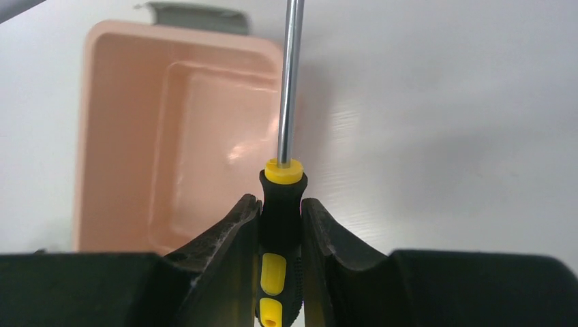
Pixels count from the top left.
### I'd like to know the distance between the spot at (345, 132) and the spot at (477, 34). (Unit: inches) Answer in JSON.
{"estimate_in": 7.0}

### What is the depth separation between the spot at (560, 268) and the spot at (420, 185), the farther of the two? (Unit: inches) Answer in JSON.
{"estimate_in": 12.5}

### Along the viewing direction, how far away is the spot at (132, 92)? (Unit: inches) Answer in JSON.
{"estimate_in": 13.3}

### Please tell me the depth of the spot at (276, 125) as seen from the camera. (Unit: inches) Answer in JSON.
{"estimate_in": 15.3}

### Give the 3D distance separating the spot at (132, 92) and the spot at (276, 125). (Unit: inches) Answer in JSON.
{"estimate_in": 6.9}

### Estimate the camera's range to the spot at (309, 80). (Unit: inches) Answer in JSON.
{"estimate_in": 14.7}

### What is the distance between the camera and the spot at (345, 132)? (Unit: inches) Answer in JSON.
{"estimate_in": 14.5}

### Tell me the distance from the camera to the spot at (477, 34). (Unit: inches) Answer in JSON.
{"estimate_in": 12.5}

